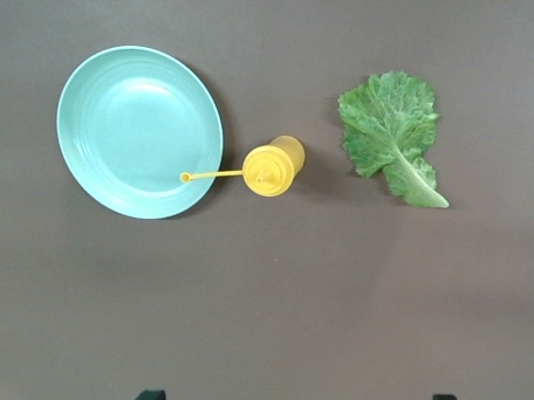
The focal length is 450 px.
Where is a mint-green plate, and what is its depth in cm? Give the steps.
Position in the image: (138, 123)
Edge pixels: (139, 47), (139, 218)
Span in the image = 218 - 47 = 171 px
Real span ~ 19.8 cm
Distance from the camera = focal length * real span / span in the image = 450 * 19.8 / 171 = 52.1 cm
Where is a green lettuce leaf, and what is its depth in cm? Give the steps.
Position in the image: (389, 115)
Edge pixels: (383, 74), (398, 195)
Span in the image = sqrt((398 - 383)**2 + (195 - 74)**2) = 122 px
Real span ~ 13.9 cm
Distance from the camera = focal length * real span / span in the image = 450 * 13.9 / 122 = 51.3 cm
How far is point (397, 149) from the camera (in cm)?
52.3
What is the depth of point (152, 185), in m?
0.56
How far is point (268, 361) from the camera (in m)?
0.64
